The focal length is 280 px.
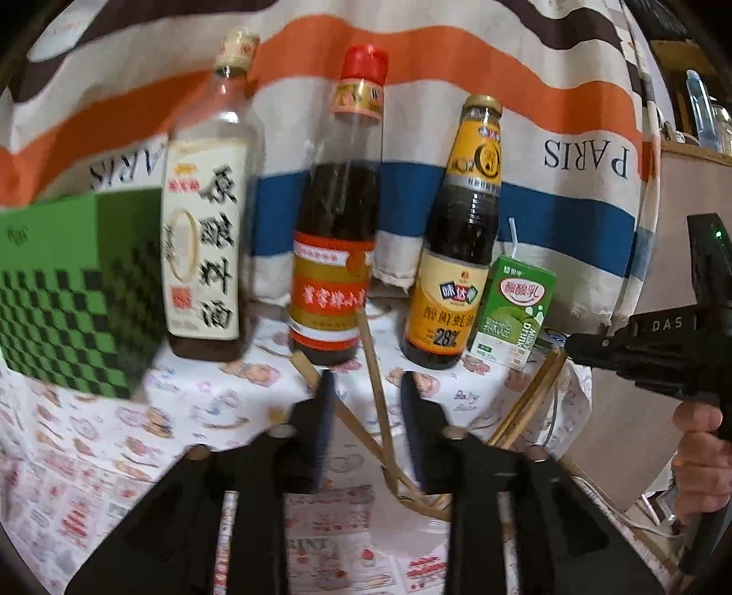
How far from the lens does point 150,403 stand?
0.527 ft

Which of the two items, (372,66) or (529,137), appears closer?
(372,66)

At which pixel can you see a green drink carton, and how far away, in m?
(512, 315), 0.256 m

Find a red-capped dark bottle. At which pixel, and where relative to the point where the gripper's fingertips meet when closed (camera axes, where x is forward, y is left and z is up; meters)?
(333, 256), offset (0.059, 0.021, 0.068)

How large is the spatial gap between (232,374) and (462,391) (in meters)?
0.20

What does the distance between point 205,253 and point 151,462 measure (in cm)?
21.1

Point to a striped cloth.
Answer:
(457, 91)

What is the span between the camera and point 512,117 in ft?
0.67

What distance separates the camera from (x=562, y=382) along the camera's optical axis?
0.29 m

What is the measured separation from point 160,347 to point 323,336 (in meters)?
0.14

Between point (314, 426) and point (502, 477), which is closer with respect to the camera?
point (502, 477)

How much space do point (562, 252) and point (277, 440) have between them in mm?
320

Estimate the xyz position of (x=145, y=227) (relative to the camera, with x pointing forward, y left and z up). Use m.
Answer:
(0.149, 0.155, 0.055)

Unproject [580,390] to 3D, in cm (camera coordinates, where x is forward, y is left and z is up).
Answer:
(30.0, -30.7, -12.1)

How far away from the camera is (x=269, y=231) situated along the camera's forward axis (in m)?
0.20

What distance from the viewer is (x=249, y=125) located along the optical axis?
14.9 centimetres

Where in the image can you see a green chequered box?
[68,293]

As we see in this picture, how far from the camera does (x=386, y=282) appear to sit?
25.7 centimetres

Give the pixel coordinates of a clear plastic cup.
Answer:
(427, 520)

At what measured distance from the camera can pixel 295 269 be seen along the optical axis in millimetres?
206

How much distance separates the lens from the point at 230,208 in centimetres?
15.9

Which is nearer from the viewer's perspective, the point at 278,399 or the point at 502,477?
the point at 502,477

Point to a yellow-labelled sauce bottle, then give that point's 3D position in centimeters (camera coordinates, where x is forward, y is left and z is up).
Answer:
(453, 274), at (21.3, -7.0, 2.4)
